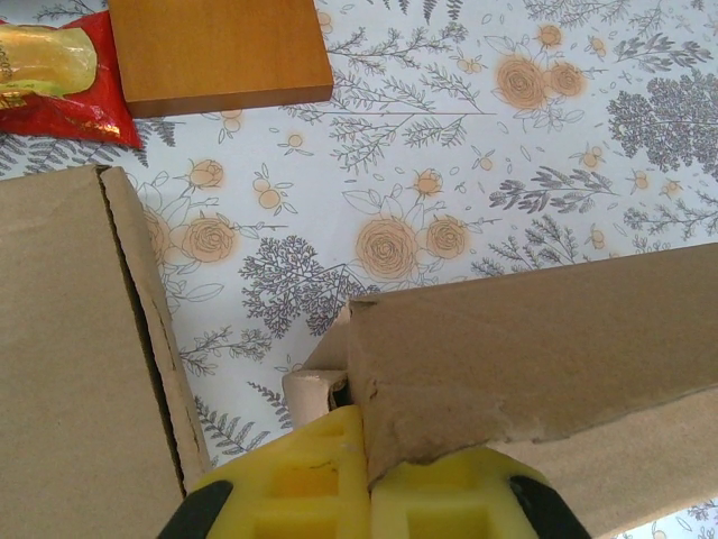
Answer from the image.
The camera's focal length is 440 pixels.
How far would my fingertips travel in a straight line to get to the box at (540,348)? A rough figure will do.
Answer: 0.04 metres
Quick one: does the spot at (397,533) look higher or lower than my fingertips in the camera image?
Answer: lower
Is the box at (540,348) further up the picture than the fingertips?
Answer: yes
